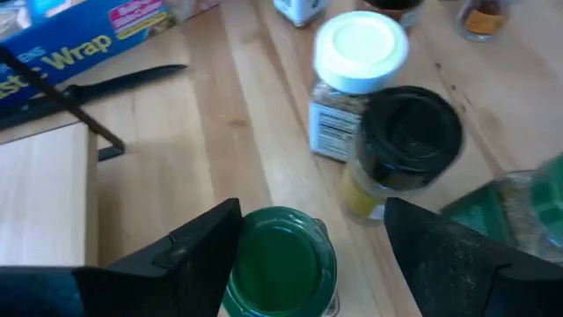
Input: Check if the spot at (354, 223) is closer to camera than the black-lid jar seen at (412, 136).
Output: No
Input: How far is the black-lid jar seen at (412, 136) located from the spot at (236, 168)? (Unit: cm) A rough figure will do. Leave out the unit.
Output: 15
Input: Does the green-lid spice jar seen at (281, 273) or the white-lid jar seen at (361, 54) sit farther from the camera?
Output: white-lid jar
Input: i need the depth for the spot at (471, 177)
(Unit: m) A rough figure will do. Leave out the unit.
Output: 0.22
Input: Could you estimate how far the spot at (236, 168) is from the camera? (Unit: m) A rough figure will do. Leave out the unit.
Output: 0.24
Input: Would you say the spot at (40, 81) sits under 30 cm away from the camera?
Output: Yes
